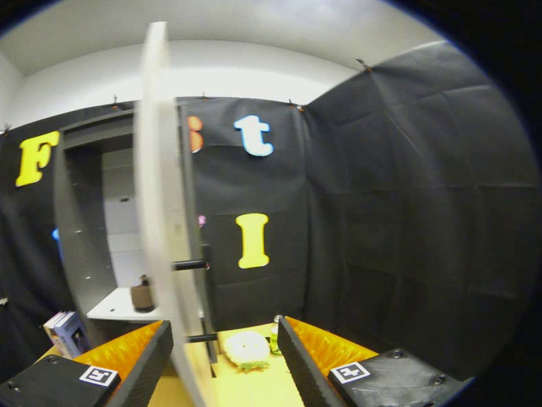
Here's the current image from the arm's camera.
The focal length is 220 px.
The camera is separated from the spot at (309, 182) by 117.9 centimeters.
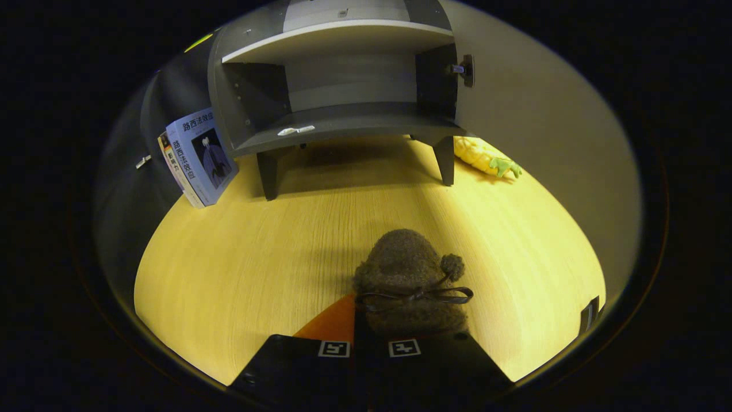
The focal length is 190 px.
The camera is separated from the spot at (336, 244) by 23.6 centimeters.
